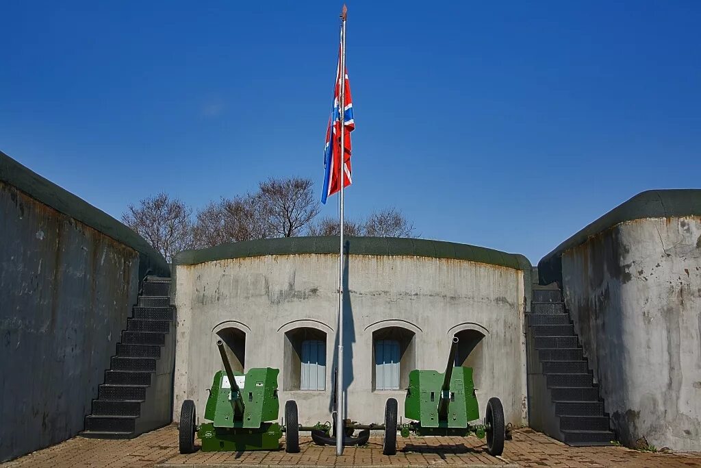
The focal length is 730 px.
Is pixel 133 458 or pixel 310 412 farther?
pixel 310 412

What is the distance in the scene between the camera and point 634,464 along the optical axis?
9531 mm

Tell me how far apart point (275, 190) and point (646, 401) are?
27853 millimetres

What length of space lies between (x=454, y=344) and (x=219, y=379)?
11.3ft

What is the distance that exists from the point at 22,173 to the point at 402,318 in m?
6.72

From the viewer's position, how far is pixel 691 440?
10.4 meters

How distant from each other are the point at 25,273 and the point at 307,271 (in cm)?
490

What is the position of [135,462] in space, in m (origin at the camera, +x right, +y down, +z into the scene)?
(-2.89, 3.06, 9.75)

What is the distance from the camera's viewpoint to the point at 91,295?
490 inches

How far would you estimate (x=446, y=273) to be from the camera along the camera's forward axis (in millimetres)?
13484

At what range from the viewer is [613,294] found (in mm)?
11594

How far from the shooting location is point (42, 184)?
35.7 feet

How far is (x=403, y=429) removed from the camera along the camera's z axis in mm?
10078

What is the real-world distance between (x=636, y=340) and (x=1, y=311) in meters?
9.00

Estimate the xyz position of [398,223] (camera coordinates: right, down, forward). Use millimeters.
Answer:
(2622, -604, 40094)

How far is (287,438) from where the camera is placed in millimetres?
10344

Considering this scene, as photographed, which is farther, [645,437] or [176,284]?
[176,284]

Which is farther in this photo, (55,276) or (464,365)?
(464,365)

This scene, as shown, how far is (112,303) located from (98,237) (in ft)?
4.38

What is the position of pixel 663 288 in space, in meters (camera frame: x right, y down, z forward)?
(4.68, 0.81, 10.88)

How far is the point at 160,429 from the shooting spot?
1316 centimetres
